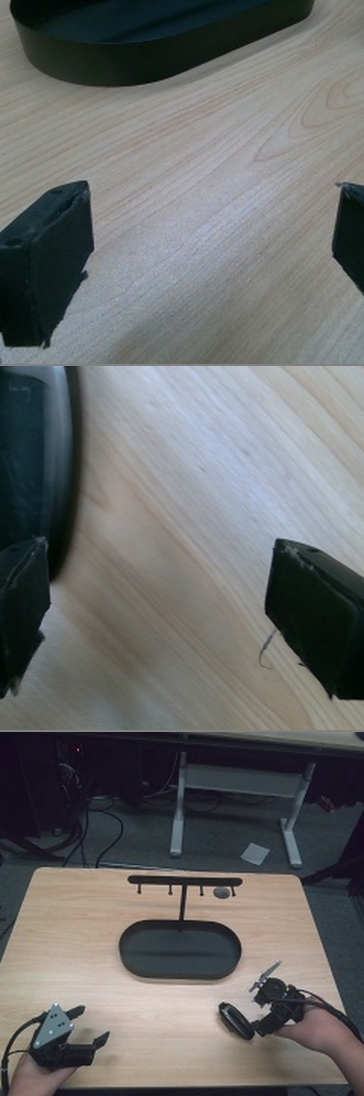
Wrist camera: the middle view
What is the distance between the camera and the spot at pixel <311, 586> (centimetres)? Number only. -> 8.5
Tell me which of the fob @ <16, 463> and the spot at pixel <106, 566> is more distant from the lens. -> spot at pixel <106, 566>
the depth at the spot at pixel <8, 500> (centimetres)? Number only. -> 11.0
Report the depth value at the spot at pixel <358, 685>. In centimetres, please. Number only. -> 7.7
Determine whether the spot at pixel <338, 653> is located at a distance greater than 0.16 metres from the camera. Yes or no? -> No
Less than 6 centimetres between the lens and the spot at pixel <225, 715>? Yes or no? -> No
